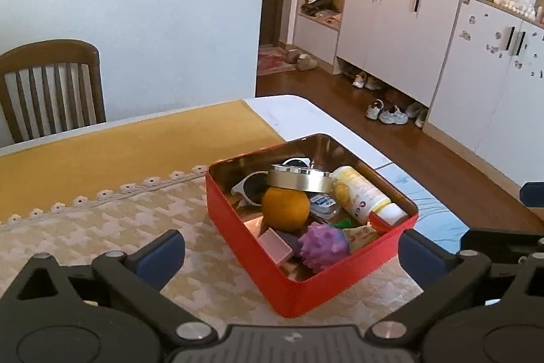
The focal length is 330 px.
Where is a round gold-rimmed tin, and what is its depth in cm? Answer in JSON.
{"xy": [300, 180], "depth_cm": 35.2}
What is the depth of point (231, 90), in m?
1.42
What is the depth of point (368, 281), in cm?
33.5
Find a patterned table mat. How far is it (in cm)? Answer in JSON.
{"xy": [72, 235], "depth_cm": 32.6}
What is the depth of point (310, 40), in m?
2.94
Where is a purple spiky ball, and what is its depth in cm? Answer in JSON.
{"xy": [324, 242], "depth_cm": 30.7}
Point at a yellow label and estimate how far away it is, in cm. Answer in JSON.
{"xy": [357, 197], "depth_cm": 37.7}
